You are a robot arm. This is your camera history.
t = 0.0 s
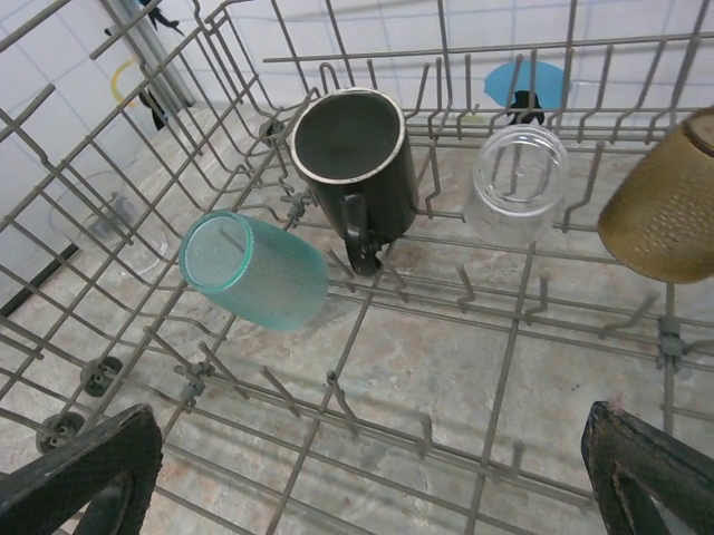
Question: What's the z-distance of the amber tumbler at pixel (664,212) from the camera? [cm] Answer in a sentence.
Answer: That's 23.5 cm.

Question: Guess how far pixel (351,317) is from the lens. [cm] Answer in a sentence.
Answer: That's 37.4 cm.

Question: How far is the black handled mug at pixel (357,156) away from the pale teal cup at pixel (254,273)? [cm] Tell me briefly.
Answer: Best guess: 10.1 cm.

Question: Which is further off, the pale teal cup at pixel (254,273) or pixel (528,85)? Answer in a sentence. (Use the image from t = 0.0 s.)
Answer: Pixel (528,85) is farther.

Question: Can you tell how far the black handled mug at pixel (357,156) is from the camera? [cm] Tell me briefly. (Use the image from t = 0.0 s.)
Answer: Estimated at 28.7 cm.

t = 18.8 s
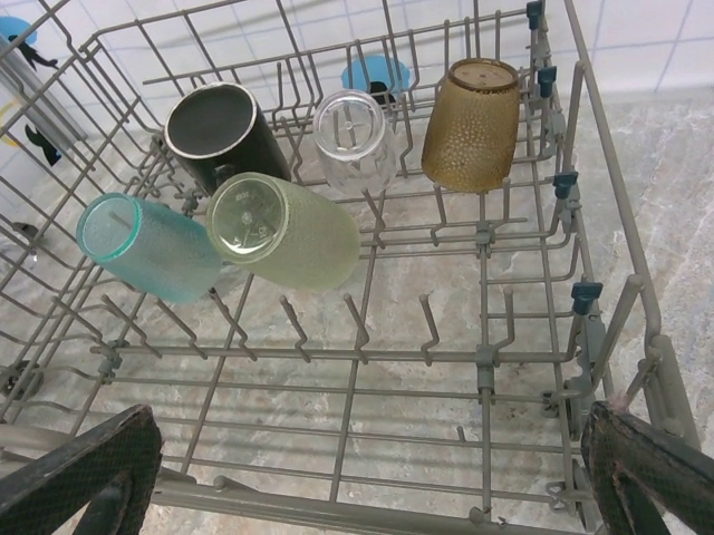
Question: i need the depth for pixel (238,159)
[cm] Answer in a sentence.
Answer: I'd estimate 34.9 cm.

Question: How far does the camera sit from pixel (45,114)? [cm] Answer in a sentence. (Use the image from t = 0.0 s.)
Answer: It's roughly 59.4 cm from the lens.

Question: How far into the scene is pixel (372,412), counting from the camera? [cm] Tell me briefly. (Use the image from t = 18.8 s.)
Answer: Approximately 31.6 cm.

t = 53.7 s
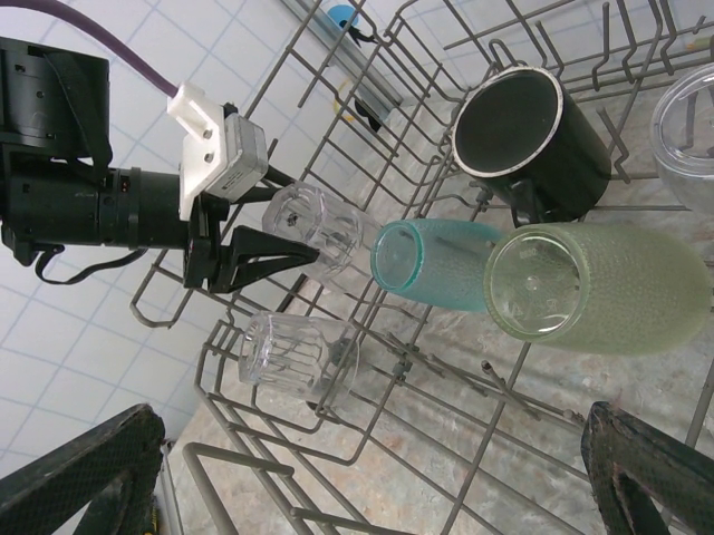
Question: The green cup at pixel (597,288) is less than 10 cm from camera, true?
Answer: No.

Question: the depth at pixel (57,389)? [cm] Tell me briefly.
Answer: Close to 65.8 cm.

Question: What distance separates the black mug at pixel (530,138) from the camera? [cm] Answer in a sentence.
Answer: The black mug at pixel (530,138) sits about 26.9 cm away.

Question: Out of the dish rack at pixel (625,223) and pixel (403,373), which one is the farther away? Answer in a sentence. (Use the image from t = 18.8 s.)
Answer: Pixel (403,373) is further away.

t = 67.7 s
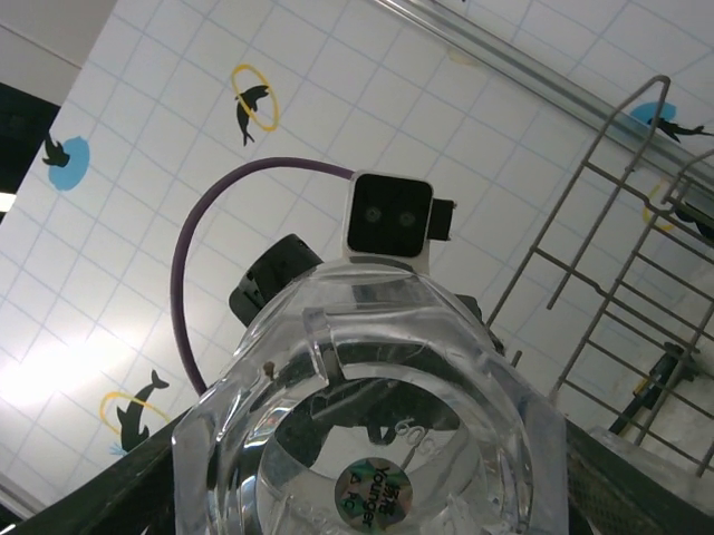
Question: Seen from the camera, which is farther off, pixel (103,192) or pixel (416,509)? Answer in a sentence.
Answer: Pixel (103,192) is the more distant one.

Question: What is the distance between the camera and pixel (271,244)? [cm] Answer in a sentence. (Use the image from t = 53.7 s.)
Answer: I'd estimate 32.5 cm.

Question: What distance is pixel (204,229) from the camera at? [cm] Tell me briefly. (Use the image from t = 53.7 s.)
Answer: Maybe 30.5 cm.

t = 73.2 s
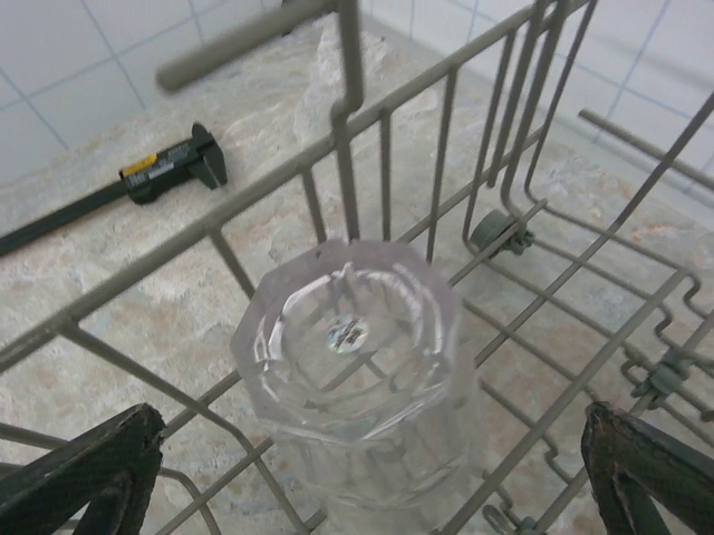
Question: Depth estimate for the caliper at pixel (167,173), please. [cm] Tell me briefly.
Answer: Maybe 32.5 cm.

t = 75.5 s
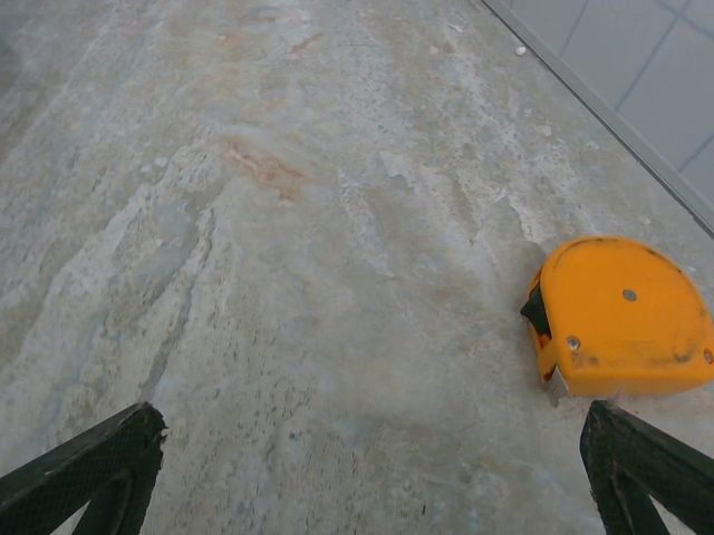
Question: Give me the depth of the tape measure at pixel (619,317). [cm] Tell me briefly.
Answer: Roughly 14.9 cm from the viewpoint.

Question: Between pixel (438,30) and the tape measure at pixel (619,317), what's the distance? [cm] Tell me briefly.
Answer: Approximately 21.8 cm.

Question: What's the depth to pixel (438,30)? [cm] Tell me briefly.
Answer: Estimated at 27.9 cm.

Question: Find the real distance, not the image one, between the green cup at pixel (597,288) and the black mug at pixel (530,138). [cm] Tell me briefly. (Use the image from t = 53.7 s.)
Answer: Somewhere around 12.3 cm.

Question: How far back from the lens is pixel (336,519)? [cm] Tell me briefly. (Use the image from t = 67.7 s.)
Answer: Approximately 8.3 cm.

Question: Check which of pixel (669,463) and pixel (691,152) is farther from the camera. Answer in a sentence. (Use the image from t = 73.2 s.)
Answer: The farther one is pixel (691,152).

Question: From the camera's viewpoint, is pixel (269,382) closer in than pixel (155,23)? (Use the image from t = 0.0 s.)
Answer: Yes.

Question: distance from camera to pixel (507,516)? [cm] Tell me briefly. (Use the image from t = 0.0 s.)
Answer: Maybe 25.8 cm.

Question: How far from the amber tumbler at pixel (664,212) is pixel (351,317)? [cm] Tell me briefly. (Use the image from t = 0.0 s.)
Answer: Just about 23.3 cm.

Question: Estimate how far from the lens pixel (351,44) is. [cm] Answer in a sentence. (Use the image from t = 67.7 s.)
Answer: The camera is 65.9 cm from pixel (351,44).

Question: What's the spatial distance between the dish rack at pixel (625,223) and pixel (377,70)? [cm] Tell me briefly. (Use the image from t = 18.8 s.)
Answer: ~44.0 cm

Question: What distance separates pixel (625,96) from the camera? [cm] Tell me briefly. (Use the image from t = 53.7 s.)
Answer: Roughly 41.0 cm from the viewpoint.

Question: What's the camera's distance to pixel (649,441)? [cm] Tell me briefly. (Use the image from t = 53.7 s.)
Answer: 7.2 cm or so.

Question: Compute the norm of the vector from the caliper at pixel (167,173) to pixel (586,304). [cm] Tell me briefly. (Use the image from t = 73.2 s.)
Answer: Looks like 30.4 cm.

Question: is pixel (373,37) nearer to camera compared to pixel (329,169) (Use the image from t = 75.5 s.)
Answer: No.

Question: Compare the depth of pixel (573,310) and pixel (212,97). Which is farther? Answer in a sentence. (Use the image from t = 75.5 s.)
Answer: I think pixel (212,97).

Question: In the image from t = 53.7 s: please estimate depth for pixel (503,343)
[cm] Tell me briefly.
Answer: Depth: 36.7 cm.

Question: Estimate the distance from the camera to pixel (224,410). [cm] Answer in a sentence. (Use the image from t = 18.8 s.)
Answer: The camera is 34.9 cm from pixel (224,410).

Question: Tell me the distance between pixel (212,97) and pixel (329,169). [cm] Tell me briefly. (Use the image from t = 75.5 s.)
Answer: About 8.2 cm.

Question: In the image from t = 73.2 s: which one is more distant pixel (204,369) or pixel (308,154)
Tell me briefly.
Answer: Pixel (204,369).

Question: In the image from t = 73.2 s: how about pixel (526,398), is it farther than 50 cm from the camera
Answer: No.

